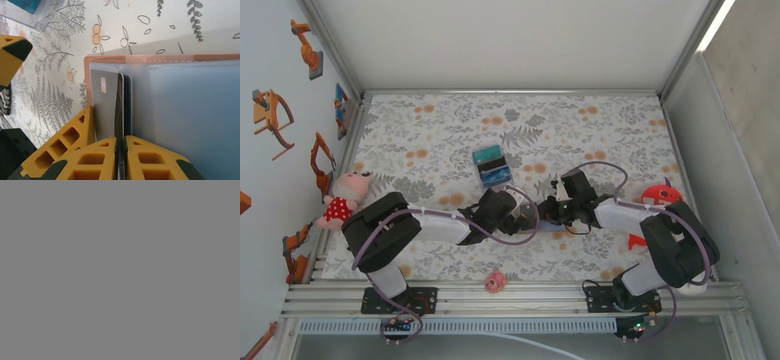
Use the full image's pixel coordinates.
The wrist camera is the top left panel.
Taken left-right from the claw, the dark blue card seen at (127, 105) is located 0.4 centimetres right.
In the photo, the card holder seen at (150, 58) is found to the right of the gripper.
Compared with the fingertips, the dark VIP card seen at (109, 101) sits off to the side by 0.9 centimetres left.
Along the tool axis, the dark VIP card seen at (109, 101) sits beyond the tool tip by 2.8 centimetres.
Counting only the direction the gripper points, the card holder seen at (150, 58) is ahead of the jaw tips by 2.3 centimetres.
